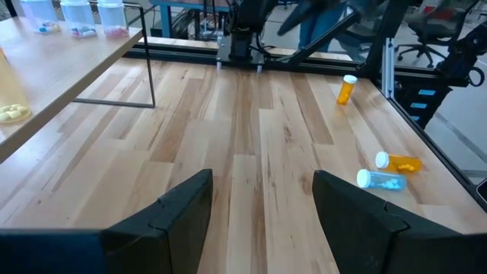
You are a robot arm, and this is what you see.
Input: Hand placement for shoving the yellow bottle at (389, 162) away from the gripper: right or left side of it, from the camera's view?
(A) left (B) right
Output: (A)
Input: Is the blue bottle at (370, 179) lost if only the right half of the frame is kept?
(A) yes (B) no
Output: (B)
